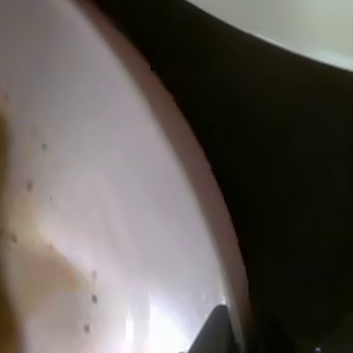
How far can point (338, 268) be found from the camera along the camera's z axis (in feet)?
0.310

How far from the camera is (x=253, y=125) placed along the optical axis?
98mm

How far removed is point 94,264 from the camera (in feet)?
0.437

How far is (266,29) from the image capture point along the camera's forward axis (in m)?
0.089

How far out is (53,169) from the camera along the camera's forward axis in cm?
13.4

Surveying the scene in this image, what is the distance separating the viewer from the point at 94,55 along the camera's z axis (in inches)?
4.68

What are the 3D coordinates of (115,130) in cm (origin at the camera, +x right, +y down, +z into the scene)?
(-1.4, -1.1, 12.0)

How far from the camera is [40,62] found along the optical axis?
5.08 inches

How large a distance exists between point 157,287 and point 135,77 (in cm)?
5.0

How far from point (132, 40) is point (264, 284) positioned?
62 millimetres

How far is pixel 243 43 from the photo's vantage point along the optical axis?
3.78 inches

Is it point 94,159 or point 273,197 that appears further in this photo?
point 94,159

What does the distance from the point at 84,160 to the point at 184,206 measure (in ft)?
0.099

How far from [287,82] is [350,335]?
0.051m

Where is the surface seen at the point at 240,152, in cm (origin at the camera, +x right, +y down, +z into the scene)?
(1.3, -0.5, 10.2)

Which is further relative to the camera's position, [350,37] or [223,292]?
[223,292]

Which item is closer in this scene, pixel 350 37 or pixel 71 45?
pixel 350 37

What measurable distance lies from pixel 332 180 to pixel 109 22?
6.4 cm

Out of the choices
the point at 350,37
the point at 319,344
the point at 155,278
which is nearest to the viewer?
the point at 350,37

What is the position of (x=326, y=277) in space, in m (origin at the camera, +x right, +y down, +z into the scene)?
(0.030, 0.020, 0.096)

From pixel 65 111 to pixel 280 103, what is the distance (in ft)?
0.190

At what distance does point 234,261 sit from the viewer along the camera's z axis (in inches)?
3.95

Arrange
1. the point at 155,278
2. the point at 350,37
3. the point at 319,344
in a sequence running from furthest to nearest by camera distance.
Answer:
1. the point at 155,278
2. the point at 319,344
3. the point at 350,37
